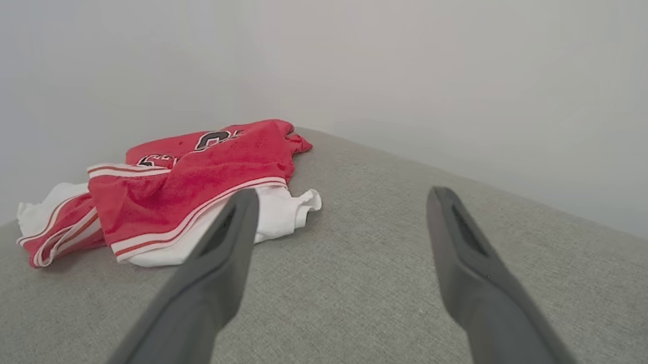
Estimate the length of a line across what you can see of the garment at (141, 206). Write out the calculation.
Real size: about 26.5 cm
Opposite edges: (21, 230), (287, 179)
Apparent size = sqrt((287 - 21)^2 + (230 - 179)^2) = 271 px
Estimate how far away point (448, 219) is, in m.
0.092
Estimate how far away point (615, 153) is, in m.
0.443
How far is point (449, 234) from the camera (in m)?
0.088
